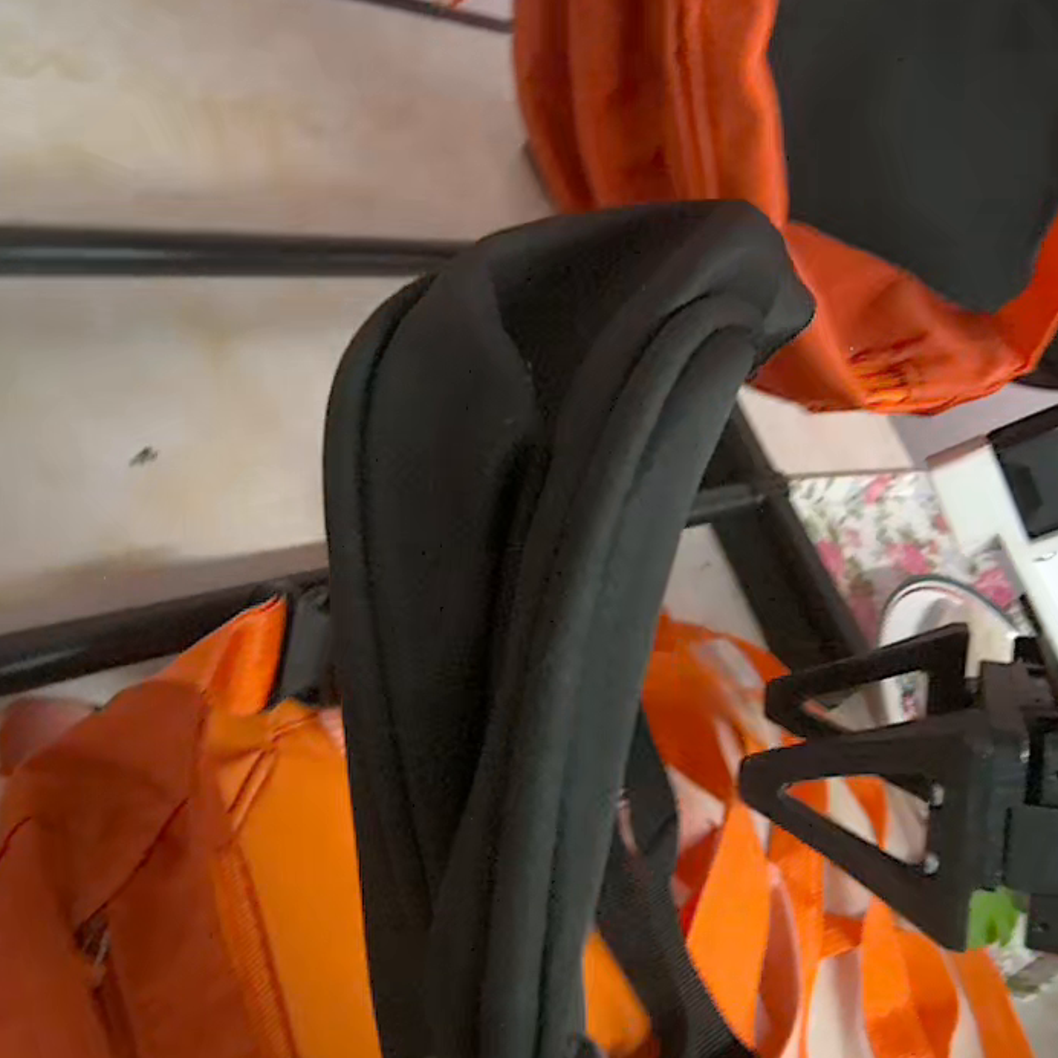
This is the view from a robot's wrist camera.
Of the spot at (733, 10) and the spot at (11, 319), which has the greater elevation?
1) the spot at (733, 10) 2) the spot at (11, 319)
1) the spot at (733, 10)
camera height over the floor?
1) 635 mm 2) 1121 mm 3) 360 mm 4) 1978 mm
3) 360 mm
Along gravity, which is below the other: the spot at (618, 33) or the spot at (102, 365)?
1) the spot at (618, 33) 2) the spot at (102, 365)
2) the spot at (102, 365)
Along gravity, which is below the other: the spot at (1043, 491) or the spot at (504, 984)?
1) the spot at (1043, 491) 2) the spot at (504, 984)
1) the spot at (1043, 491)
